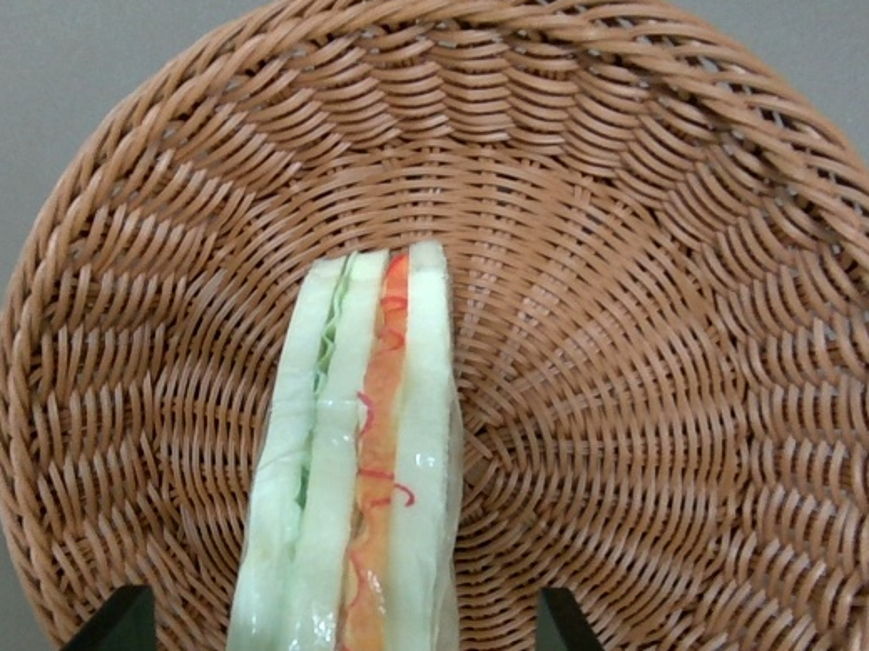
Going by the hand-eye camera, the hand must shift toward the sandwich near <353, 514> up.
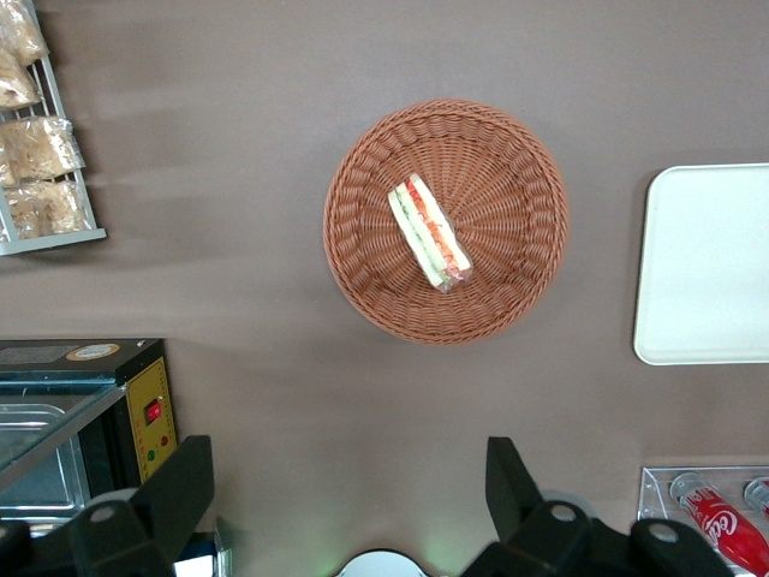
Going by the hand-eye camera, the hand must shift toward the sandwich up.
